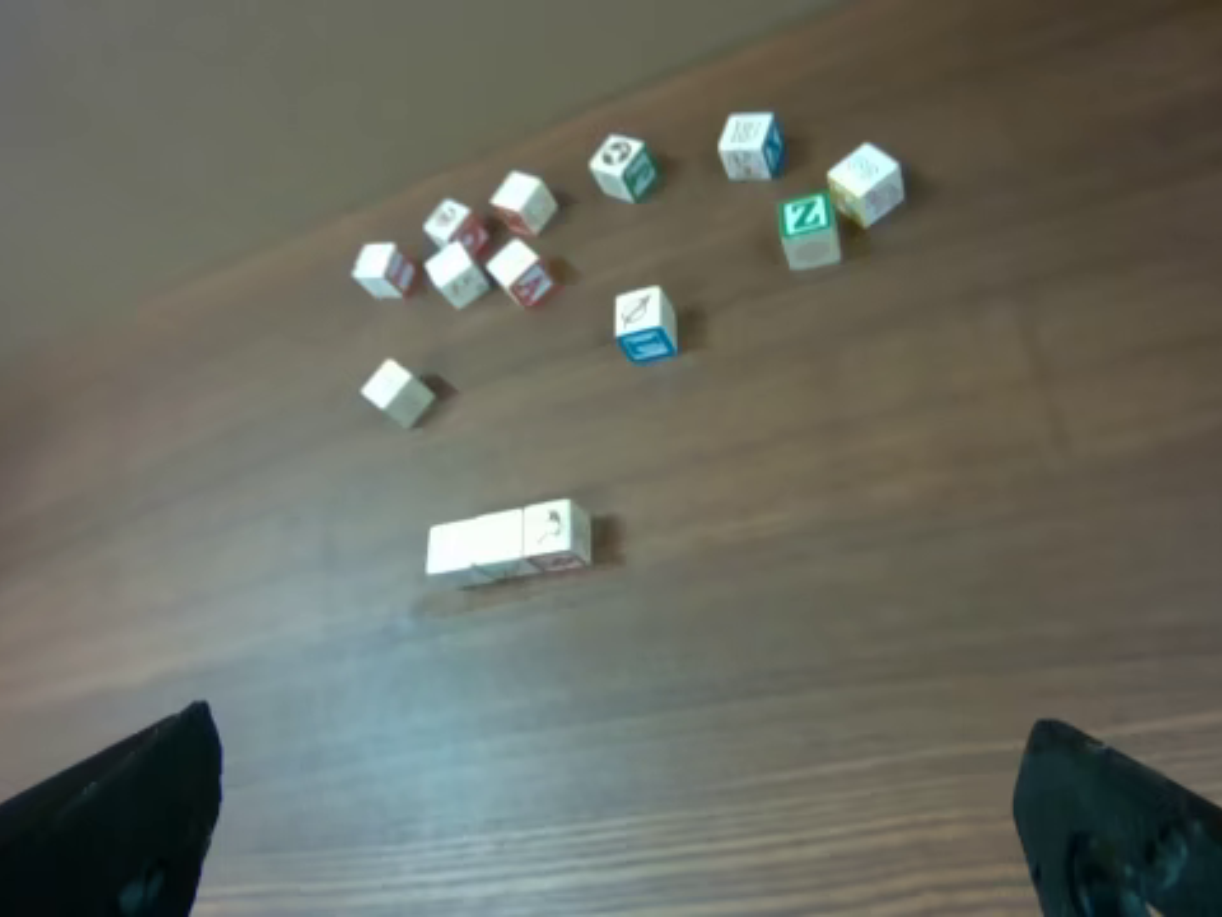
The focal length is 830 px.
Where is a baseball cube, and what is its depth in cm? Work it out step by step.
Pixel: (754, 141)
Edge pixels: (751, 113), (751, 179)
Apparent span = 179 - 113 = 66 px
Actual span ≈ 4.1 cm
Distance from the camera = focal length × actual span / apparent span = 830 × 4.1 / 66 = 51.6 cm
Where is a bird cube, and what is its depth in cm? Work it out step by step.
Pixel: (866, 177)
Edge pixels: (848, 159), (887, 212)
Apparent span = √((887 - 848)² + (212 - 159)²) = 66 px
Actual span ≈ 3.9 cm
Distance from the camera = focal length × actual span / apparent span = 830 × 3.9 / 66 = 49.0 cm
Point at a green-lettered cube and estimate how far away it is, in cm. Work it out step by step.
Pixel: (810, 238)
Edge pixels: (801, 199), (818, 266)
Apparent span = √((818 - 801)² + (266 - 199)²) = 69 px
Actual span ≈ 4.0 cm
Distance from the camera = focal length × actual span / apparent span = 830 × 4.0 / 69 = 48.1 cm
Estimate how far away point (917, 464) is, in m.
0.421
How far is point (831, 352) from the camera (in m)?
0.468
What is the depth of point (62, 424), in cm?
74.9
